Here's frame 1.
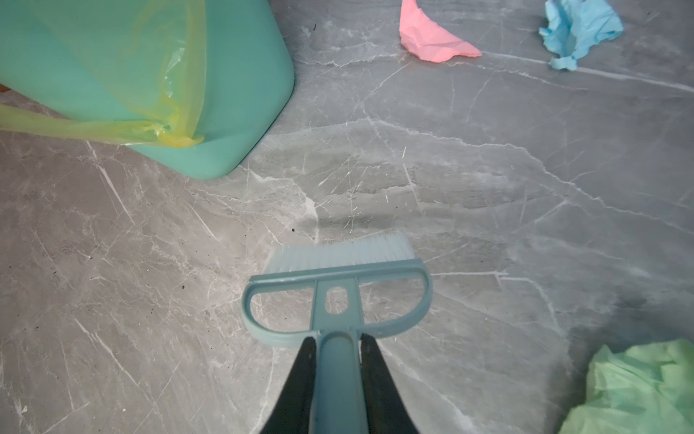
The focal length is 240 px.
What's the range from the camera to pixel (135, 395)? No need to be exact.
23 centimeters.

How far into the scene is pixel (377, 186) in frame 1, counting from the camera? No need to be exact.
23 centimeters.

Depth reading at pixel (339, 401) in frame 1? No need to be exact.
6 centimeters.

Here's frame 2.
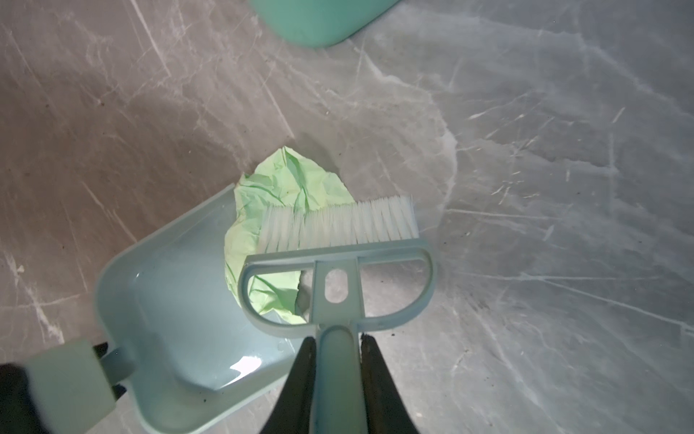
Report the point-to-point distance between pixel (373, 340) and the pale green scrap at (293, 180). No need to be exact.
12 centimeters.

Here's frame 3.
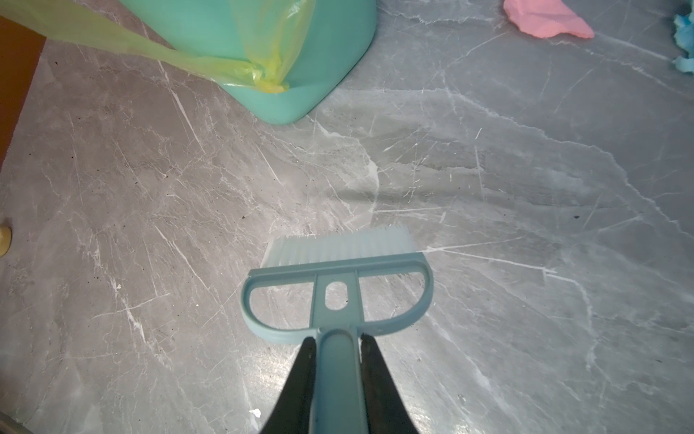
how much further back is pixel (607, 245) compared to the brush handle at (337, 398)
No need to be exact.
13 centimeters.

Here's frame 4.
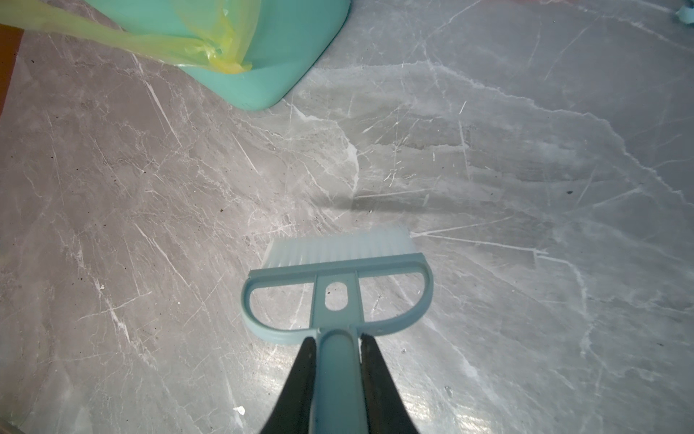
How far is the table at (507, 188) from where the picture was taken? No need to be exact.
20 centimeters.

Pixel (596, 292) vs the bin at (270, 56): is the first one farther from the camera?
No.

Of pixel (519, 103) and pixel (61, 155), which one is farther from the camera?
Pixel (61, 155).

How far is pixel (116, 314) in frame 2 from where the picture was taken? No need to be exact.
17 centimeters.

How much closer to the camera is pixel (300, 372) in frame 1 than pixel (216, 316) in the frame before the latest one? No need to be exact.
21 centimeters.

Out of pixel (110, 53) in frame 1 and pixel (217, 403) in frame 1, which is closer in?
Pixel (110, 53) in frame 1.

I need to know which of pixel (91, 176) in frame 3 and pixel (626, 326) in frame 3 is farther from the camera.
Pixel (91, 176) in frame 3.

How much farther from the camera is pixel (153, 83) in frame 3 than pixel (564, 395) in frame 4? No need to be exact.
22 centimeters.

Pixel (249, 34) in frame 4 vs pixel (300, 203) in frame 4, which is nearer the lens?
Pixel (249, 34) in frame 4.

